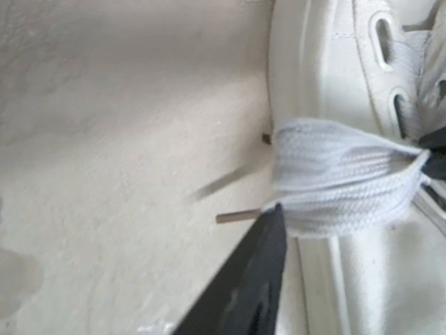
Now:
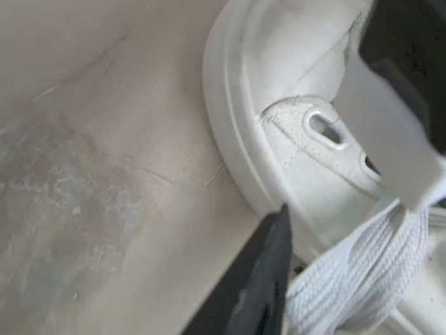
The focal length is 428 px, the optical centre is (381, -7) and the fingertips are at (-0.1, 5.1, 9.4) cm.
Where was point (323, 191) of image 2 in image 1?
[348, 86]
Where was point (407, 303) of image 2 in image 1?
[352, 243]
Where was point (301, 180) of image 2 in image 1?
[338, 60]
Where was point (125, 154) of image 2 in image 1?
out of view
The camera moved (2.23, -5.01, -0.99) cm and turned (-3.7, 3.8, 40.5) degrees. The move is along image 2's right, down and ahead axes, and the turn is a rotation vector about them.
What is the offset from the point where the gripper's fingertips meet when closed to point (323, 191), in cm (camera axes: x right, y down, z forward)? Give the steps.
Match in image 1: (348, 86)
Lens distortion: small
Corrected for the turn = (348, 86) rotated by (3.7, -3.8, -40.5) degrees = (381, 68)
Parallax in y = 68 − 191 = -123 px
Pixels from centre = 68 − (-7) = 75 px
Depth = (focal length × move down − pixels from centre × move ahead) ÷ parallax = (428 × (-5.01) − 75 × (-0.99)) ÷ (-123) = (-2144.28 − (-74.25)) ÷ (-123) = -2070.03 ÷ (-123) = 16.8 cm
Right of the camera ≈ -2.3 cm
Down from the camera ≈ 7.3 cm
From the fingertips = (right, down, depth) − fingertips = (-2.3, 7.3, 16.8) − (-0.1, 5.1, 9.4) = (-2.2, 2.2, 7.4) cm
Would closing now pinch that exact spot? no
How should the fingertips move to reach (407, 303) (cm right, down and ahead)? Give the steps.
Match in image 1: (352, 243)
Lens distortion: small
Corrected for the turn = (352, 243) rotated by (3.7, -3.8, -40.5) degrees = (481, 178)
Parallax in y = 178 − 303 = -125 px
Pixels from centre = 178 − (-7) = 185 px
Depth = (focal length × move down − pixels from centre × move ahead) ÷ parallax = (428 × (-5.01) − 185 × (-0.99)) ÷ (-125) = (-2144.28 − (-183.15)) ÷ (-125) = -1961.13 ÷ (-125) = 15.7 cm
Right of the camera ≈ 1.0 cm
Down from the camera ≈ 10.7 cm
From the fingertips = (right, down, depth) − fingertips = (1.0, 10.7, 15.7) − (-0.1, 5.1, 9.4) = (1.1, 5.6, 6.3) cm
Would closing now pinch that exact spot? no
